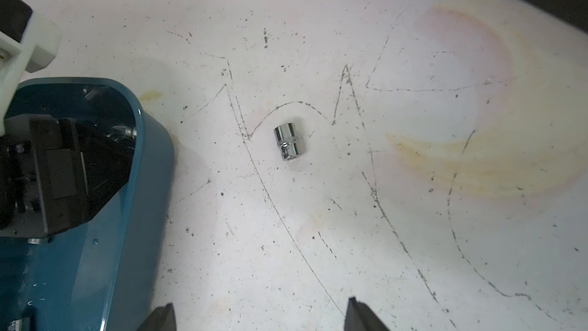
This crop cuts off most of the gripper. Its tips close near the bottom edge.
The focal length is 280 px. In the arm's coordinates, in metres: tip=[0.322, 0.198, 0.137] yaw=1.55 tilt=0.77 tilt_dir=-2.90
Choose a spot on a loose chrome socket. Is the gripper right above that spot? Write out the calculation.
Loose chrome socket: at (288, 142)
Where the gripper would land: (296, 279)
Error right in the picture ≈ -0.001 m
Error up in the picture ≈ 0.096 m
Picture right, in the arm's axes = (cos(yaw), sin(yaw)) = (cos(1.55), sin(1.55)) = (0.021, 1.000)
Picture up, in the arm's axes = (-sin(yaw), cos(yaw)) = (-1.000, 0.021)
Move = error right × picture right + error up × picture up = -0.001 × (0.021, 1.000) + 0.096 × (-1.000, 0.021) = (-0.096, 0.001) m
Goal = tip + move = (0.322, 0.198) + (-0.096, 0.001) = (0.226, 0.199) m
Length of the move = √((-0.096)² + 0.001²) = 0.096 m
Lined up (within 0.02 m)? 0.096 ≥ 0.02, so no
